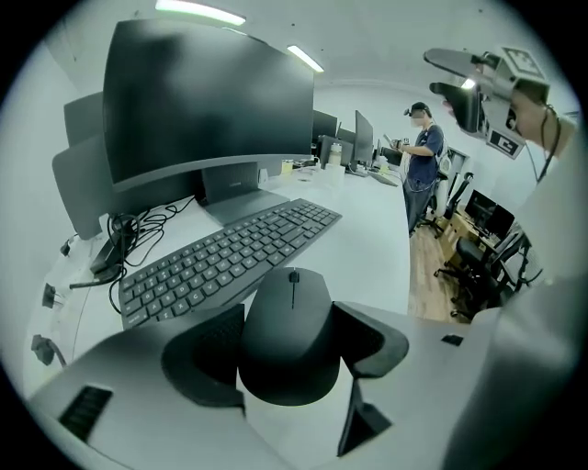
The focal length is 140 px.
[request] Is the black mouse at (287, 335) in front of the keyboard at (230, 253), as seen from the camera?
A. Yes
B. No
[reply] A. Yes
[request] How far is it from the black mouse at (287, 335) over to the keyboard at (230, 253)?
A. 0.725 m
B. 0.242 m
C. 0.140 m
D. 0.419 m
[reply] C. 0.140 m
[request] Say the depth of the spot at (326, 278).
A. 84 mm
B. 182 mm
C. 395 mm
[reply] B. 182 mm
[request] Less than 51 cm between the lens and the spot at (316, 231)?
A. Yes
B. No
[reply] A. Yes
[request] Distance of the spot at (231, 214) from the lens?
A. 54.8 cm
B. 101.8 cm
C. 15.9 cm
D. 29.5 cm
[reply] D. 29.5 cm
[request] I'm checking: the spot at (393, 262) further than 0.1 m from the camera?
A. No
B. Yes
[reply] B. Yes
